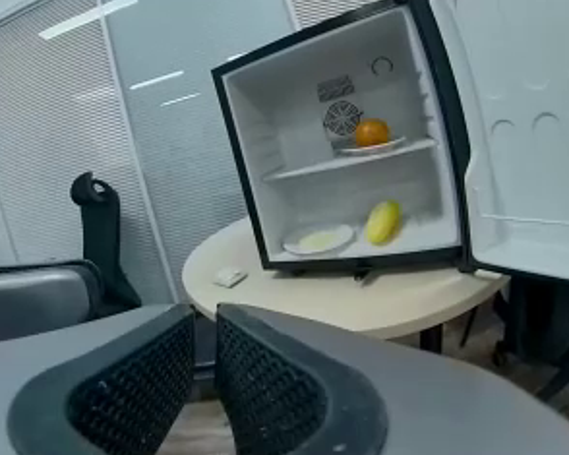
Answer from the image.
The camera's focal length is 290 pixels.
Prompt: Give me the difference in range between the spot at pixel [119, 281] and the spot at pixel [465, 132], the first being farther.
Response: ~866 millimetres

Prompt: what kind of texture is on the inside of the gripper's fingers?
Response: they have a dark, bumpy grid-like texture.

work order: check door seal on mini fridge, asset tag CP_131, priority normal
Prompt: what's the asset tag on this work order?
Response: the asset tag is CP_131.

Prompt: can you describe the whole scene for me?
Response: a small open fridge sits on a round light wood table, with an orange on a plate on its shelf and a yellow oblong item next to another plate at the bottom. a dark two-fingered gripper is in the foreground, and there's a chair off to the left. behind it all are glass partitions with blinds.

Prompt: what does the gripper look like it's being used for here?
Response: moving food in or out of a mini fridge

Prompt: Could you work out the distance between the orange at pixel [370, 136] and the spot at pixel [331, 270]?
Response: ~274 millimetres

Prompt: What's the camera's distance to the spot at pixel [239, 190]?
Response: ~1590 millimetres

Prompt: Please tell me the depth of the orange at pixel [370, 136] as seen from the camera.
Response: ~552 millimetres

